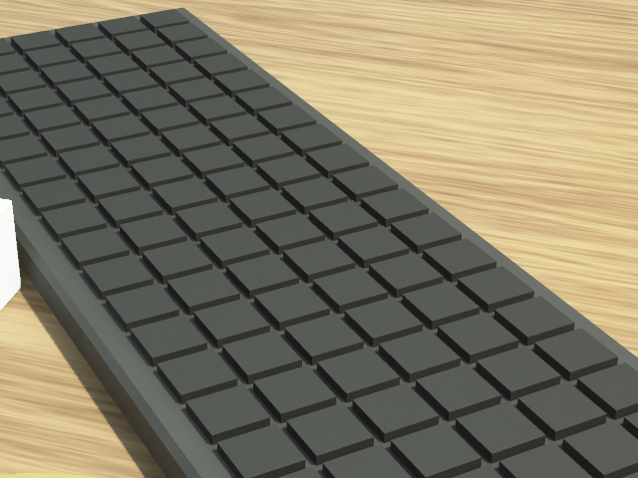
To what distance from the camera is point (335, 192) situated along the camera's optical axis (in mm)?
457

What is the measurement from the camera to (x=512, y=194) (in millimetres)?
494

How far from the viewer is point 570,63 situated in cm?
60.1

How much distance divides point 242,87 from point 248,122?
0.033 metres

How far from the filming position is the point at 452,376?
1.202 feet

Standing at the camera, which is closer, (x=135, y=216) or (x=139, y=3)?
(x=135, y=216)

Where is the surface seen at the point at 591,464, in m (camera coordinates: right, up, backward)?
(0.065, -0.054, -0.335)

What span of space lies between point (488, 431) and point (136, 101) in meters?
0.228

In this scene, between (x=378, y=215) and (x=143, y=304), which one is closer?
(x=143, y=304)

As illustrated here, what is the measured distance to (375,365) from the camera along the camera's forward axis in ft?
1.215

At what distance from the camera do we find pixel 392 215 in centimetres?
44.3

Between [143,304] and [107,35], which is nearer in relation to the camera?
[143,304]

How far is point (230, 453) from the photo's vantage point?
0.337 m

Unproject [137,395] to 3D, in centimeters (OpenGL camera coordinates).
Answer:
(-4.7, -4.1, -36.4)

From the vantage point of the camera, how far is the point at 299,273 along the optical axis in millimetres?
416

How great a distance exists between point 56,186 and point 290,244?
0.281ft

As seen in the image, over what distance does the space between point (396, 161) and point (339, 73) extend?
3.39 inches
